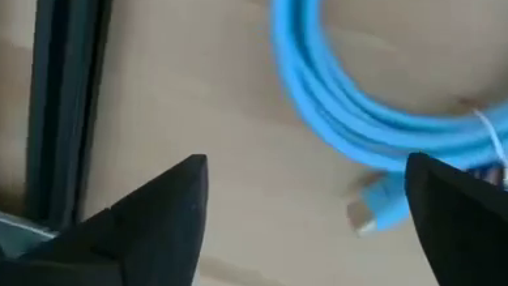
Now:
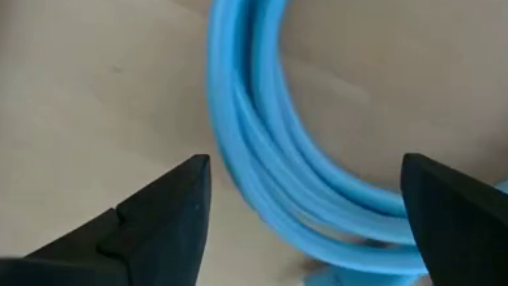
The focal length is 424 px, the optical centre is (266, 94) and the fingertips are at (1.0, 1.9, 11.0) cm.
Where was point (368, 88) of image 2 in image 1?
[392, 38]
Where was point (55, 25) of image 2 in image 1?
[165, 29]
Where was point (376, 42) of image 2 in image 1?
[394, 5]
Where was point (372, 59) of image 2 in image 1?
[392, 17]
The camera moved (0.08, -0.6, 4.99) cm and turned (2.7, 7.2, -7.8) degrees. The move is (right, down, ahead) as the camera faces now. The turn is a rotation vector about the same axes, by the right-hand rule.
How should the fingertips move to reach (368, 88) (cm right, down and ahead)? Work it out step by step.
Same point in image 1: (392, 38)
Lens distortion: small
Without the rotation = (392, 38) rotated by (-2.7, -7.2, 7.8) degrees = (340, 73)
Shift in x = 340 − 368 = -28 px
Pixels from centre = 340 − 266 = 74 px
Depth = (focal length × move right − pixels from centre × move ahead) ÷ shift = (424 × 0.08 − 74 × 4.99) ÷ (-28) = (33.92 − 369.26) ÷ (-28) = -335.34 ÷ (-28) = 12.0 cm
Right of the camera = (x − centre x) × depth ÷ focal length = (368 − 266) × 12.0 ÷ 424 = 2.9 cm
Down from the camera = (y − centre y) × depth ÷ focal length = (88 − 94) × 12.0 ÷ 424 = -0.2 cm
Offset = (right, down, depth) − fingertips = (2.9, -0.2, 12.0) − (1.0, 1.9, 11.0) = (1.9, -2.1, 1.0) cm
Is that point where the fingertips would close? no
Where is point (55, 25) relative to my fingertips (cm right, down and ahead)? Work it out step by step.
Same point in image 1: (165, 29)
Lens distortion: small
Without the rotation = (165, 29) rotated by (-2.7, -7.2, 7.8) degrees = (117, 30)
Shift in x = 117 − 55 = 62 px
Pixels from centre = 117 − 266 = -149 px
Depth = (focal length × move right − pixels from centre × move ahead) ÷ shift = (424 × 0.08 − (-149) × 4.99) ÷ 62 = (33.92 − (-743.51)) ÷ 62 = 777.43 ÷ 62 = 12.5 cm
Right of the camera = (x − centre x) × depth ÷ focal length = (55 − 266) × 12.5 ÷ 424 = -6.2 cm
Down from the camera = (y − centre y) × depth ÷ focal length = (25 − 94) × 12.5 ÷ 424 = -2.0 cm
Offset = (right, down, depth) − fingertips = (-6.2, -2.0, 12.5) − (1.0, 1.9, 11.0) = (-7.2, -3.9, 1.5) cm
Is that point where the fingertips would close? no
